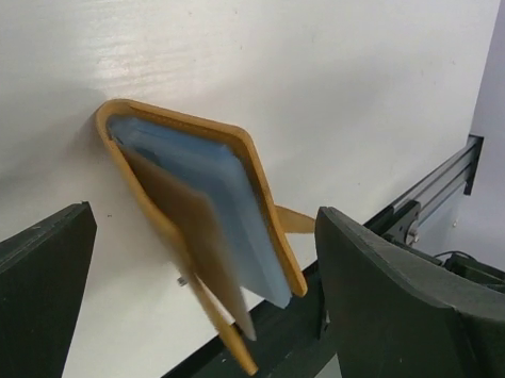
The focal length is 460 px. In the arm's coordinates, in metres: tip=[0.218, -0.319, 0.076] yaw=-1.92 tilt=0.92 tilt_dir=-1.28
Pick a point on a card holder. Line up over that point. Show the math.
Card holder: at (210, 211)
Going straight down, the gripper lands at: (91, 159)
Error right in the image ≈ 0.014 m
Error up in the image ≈ -0.008 m
Image right, in the arm's axes = (cos(yaw), sin(yaw)) = (cos(-1.92), sin(-1.92)) = (-0.342, -0.940)
Image up, in the arm's axes = (-sin(yaw), cos(yaw)) = (0.940, -0.342)
Move = error right × image right + error up × image up = 0.014 × (-0.342, -0.940) + (-0.008) × (0.940, -0.342) = (-0.012, -0.010) m
Target = tip + move = (0.218, -0.319) + (-0.012, -0.010) = (0.206, -0.329) m
Length of the move = √((-0.012)² + (-0.010)²) = 0.016 m
Lined up before moving (within 0.02 m)? 0.016 < 0.02, so yes
